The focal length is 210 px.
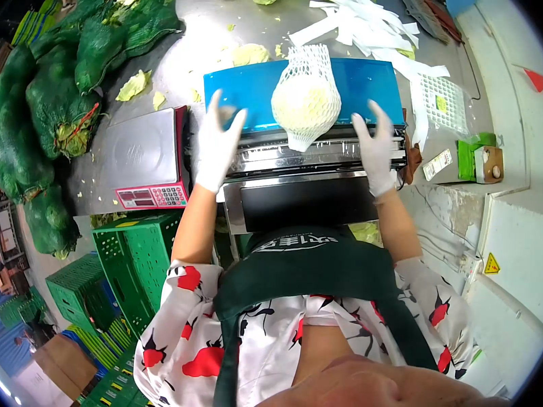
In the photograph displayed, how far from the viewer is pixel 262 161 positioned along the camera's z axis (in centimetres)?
59.0

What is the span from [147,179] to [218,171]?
333mm

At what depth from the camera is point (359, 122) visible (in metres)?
0.321

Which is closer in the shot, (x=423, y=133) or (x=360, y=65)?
(x=360, y=65)

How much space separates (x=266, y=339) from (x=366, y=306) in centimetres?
11.3

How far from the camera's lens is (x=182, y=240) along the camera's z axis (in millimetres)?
357

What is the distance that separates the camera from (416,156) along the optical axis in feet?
1.768

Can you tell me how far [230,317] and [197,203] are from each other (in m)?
0.218

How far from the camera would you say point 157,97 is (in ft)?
1.919

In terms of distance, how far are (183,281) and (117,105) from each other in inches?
30.30

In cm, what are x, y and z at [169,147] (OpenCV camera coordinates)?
(-28.2, -15.7, 51.9)

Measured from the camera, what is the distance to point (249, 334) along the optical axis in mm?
185

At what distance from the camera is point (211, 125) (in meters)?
0.335

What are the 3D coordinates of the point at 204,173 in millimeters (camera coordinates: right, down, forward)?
(-120, -54, 357)

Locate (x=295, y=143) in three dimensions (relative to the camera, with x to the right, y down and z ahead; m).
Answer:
(0.049, -0.119, 0.402)

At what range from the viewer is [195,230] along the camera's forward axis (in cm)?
35.3

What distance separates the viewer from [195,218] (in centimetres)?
35.5

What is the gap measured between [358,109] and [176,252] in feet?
1.634

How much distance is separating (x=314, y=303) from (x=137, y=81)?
0.884 metres
